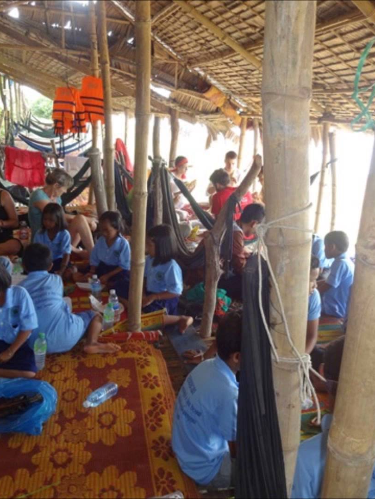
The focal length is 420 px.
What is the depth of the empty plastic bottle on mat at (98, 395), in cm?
239.6
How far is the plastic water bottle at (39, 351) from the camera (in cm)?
268.4
